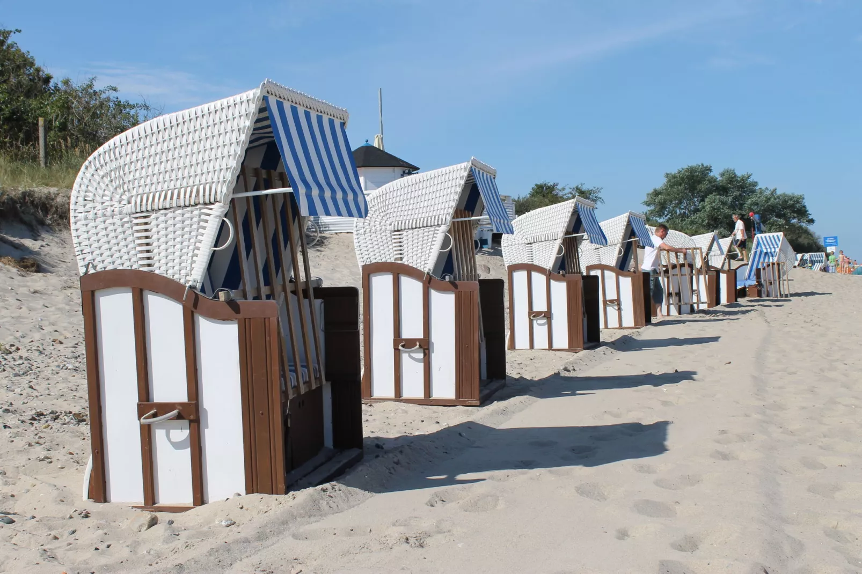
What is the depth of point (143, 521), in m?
3.320
